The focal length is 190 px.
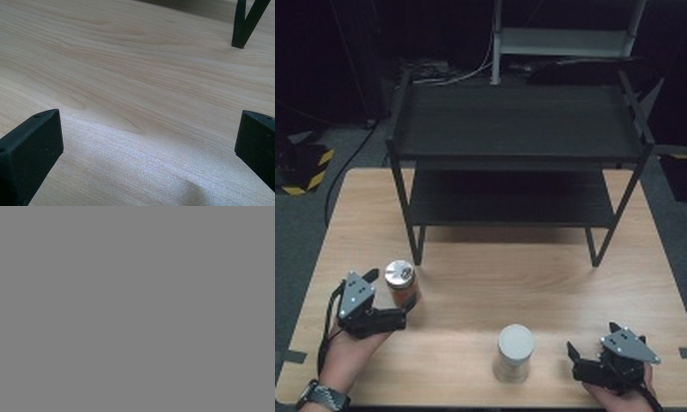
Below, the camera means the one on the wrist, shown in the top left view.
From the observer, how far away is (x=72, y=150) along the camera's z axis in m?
0.156

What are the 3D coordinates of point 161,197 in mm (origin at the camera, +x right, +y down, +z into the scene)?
(18, 70, 139)

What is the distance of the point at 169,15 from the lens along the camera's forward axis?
1.139 ft

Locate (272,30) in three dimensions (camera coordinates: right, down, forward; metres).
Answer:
(0.241, -0.130, 0.340)

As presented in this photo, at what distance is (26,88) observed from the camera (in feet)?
0.653

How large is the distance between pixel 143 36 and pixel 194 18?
124mm

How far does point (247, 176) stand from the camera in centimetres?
15.6

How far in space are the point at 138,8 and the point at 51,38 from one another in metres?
0.178

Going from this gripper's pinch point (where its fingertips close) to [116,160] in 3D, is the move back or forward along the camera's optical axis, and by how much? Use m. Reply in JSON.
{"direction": "forward", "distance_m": 0.042}

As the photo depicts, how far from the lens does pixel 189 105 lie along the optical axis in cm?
20.2

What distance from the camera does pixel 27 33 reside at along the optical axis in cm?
27.1

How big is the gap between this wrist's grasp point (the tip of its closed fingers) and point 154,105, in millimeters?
87

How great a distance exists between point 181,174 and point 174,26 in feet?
0.839

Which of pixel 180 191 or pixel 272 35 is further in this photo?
pixel 272 35

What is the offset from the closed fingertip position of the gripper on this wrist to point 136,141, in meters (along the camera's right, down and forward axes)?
(-0.007, 0.026, 0.056)

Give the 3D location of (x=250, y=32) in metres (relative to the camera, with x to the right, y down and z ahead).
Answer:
(0.161, -0.100, 0.270)

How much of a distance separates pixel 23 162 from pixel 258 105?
0.230m

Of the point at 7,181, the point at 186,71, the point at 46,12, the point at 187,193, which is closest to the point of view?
the point at 7,181

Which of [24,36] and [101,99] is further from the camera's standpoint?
[24,36]

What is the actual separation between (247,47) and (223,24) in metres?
0.075

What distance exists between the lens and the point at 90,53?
25.1 cm

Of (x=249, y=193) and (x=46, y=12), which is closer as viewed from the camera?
(x=249, y=193)

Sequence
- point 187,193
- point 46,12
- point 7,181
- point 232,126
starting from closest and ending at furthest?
point 7,181
point 187,193
point 232,126
point 46,12

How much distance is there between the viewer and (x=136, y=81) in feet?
0.722

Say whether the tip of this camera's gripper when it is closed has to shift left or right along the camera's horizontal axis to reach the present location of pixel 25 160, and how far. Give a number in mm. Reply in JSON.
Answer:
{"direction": "left", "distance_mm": 44}

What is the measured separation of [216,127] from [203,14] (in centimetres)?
27.0

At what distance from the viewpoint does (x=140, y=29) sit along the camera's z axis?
305mm
